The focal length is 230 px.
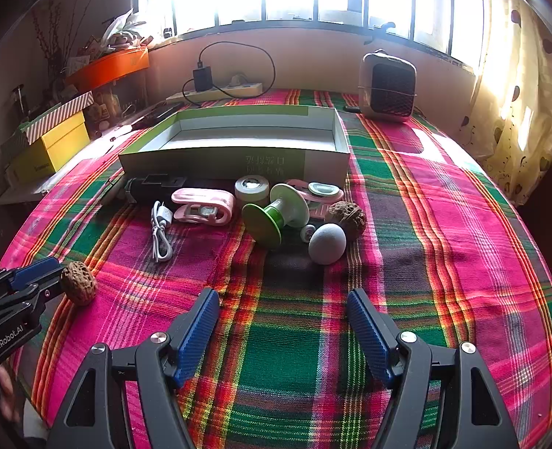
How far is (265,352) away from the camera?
0.10 m

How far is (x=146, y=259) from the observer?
0.476 feet

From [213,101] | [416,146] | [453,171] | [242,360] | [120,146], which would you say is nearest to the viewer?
[242,360]

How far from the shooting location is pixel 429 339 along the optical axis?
9.4 cm

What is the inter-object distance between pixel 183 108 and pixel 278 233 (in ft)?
1.65

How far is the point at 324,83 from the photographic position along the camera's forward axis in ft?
1.79

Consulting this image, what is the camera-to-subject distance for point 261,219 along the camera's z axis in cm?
13.3

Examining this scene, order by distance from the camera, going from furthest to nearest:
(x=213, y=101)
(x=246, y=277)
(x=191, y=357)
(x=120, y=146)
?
(x=213, y=101) > (x=120, y=146) > (x=246, y=277) > (x=191, y=357)

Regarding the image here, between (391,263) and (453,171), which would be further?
(453,171)

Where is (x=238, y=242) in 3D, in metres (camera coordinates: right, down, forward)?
(-0.026, 0.012, 0.155)

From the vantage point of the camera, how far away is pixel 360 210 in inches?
5.74

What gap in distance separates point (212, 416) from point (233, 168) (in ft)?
0.62

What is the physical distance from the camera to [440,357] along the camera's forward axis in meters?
0.06

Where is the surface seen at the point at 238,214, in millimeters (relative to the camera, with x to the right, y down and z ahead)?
(-29, -8, 174)

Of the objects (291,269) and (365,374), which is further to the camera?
(291,269)

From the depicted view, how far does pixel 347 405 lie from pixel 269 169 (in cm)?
18.3

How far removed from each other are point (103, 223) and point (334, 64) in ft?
2.10

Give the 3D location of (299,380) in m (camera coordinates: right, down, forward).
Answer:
(0.011, 0.074, 0.088)

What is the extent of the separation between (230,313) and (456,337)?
0.14 metres

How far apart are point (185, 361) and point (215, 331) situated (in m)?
0.04

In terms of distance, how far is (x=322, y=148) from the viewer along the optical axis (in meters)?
0.25

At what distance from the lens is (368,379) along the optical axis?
0.09 metres

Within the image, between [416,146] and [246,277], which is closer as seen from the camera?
[246,277]
